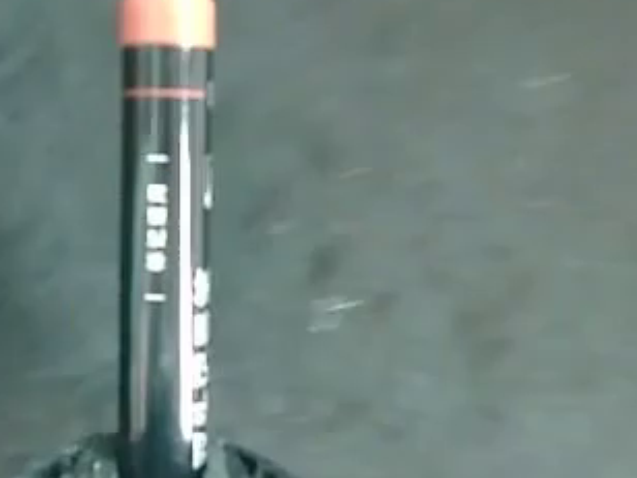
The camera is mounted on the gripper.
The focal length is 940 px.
Operator: how far away is the black-and-orange pen @ x=166, y=251 from the camera in this shot
(in cm) Answer in JSON.
Robot: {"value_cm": 12.0}
Operator: Which is the more distant of pixel x=422, y=226 and pixel x=61, y=267? Answer in JSON.
Robot: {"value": "pixel x=422, y=226"}
Operator: Looking at this photo, what's the depth of pixel x=154, y=164 in cm? Answer in JSON.
Robot: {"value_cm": 11.9}
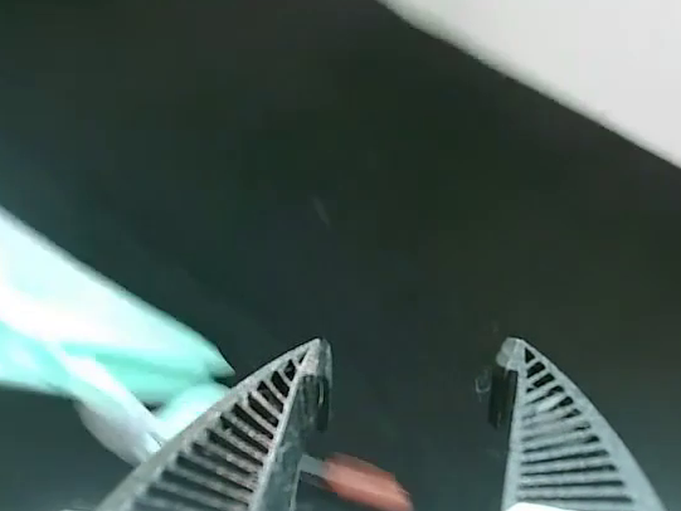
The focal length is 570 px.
Operator: how far away is pixel x=423, y=483 from the camera in this shot
(in cm) Answer in JSON.
Robot: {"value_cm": 33.5}
Operator: Looking at this photo, what's the depth of pixel x=506, y=170 in cm? Answer in JSON.
Robot: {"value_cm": 46.8}
